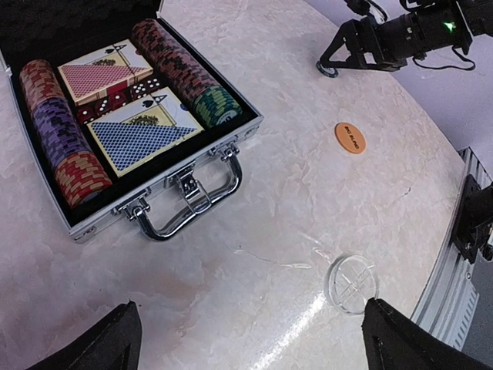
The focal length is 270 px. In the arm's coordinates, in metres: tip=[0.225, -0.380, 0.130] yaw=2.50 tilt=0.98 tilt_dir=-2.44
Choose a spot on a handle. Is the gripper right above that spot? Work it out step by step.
Handle: pixel (197, 207)
Where the gripper would land: (202, 319)
Gap right in the picture ~ -0.010 m
Gap up in the picture ~ 0.090 m
Picture right, in the arm's axes = (cos(yaw), sin(yaw)) = (cos(2.50), sin(2.50)) = (-0.801, 0.598)
Picture up, in the arm's axes = (-sin(yaw), cos(yaw)) = (-0.598, -0.801)
Move = gap right * picture right + gap up * picture up = -0.010 * (-0.801, 0.598) + 0.090 * (-0.598, -0.801) = (-0.046, -0.078) m
New position = tip + move = (0.225, -0.380) + (-0.046, -0.078) = (0.179, -0.458) m
Distance to move = sqrt((-0.046)**2 + (-0.078)**2) = 0.091 m
Lined up (within 0.02 m)? 0.091 >= 0.02, so no
